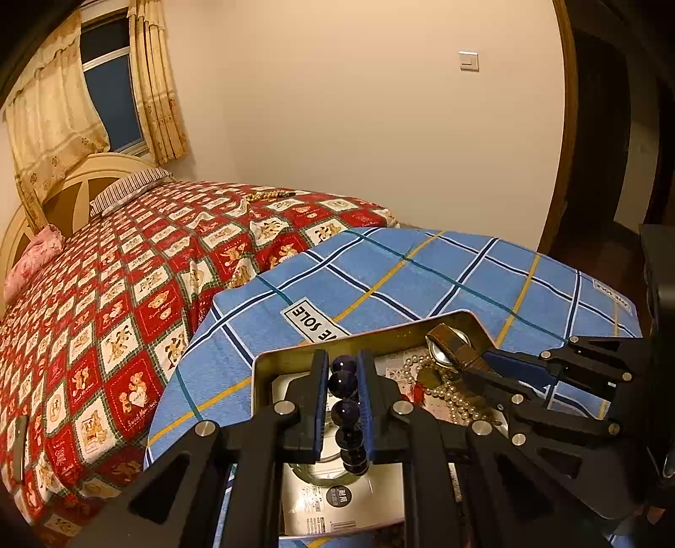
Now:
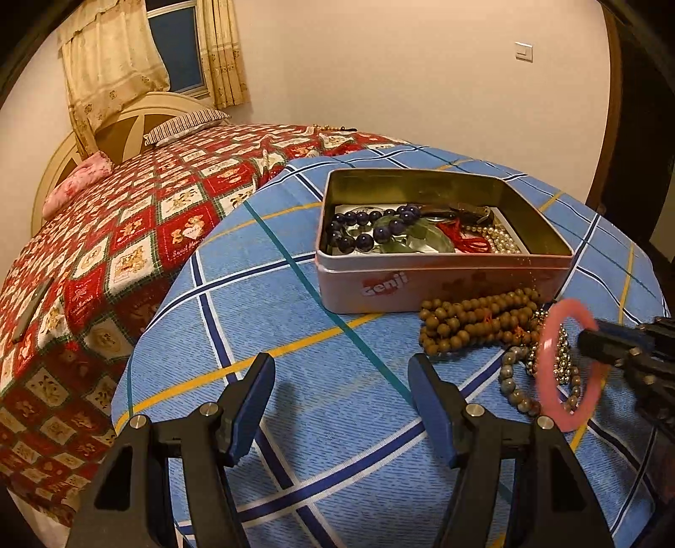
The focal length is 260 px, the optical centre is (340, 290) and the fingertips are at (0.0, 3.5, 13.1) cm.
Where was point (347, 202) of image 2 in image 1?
[285, 372]
